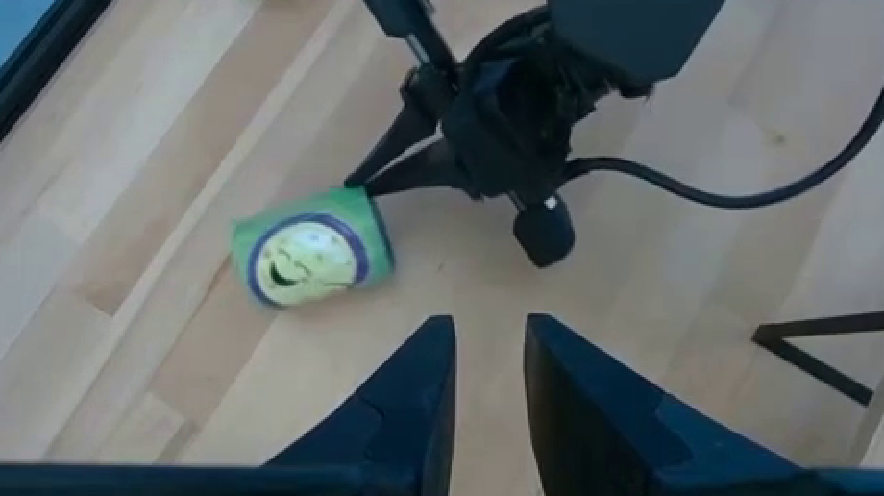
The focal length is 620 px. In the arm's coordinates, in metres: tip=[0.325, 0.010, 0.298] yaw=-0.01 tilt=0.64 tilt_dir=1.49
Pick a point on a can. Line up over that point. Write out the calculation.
Can: at (310, 250)
Going straight down, the gripper lands at: (420, 397)
Gap right in the picture: about -0.067 m
Gap up in the picture: about 0.080 m
Picture right, in the arm's axes = (cos(yaw), sin(yaw)) = (cos(-0.01), sin(-0.01)) = (1.000, -0.010)
Picture up, in the arm's axes = (-sin(yaw), cos(yaw)) = (0.010, 1.000)
Move = gap right * picture right + gap up * picture up = -0.067 * (1.000, -0.010) + 0.080 * (0.010, 1.000) = (-0.066, 0.081) m
Goal = tip + move = (0.325, 0.010) + (-0.066, 0.081) = (0.259, 0.091) m
Length of the move = sqrt((-0.066)^2 + 0.081^2) = 0.104 m
Already lined up (within 0.02 m)? 0.104 >= 0.02, so no
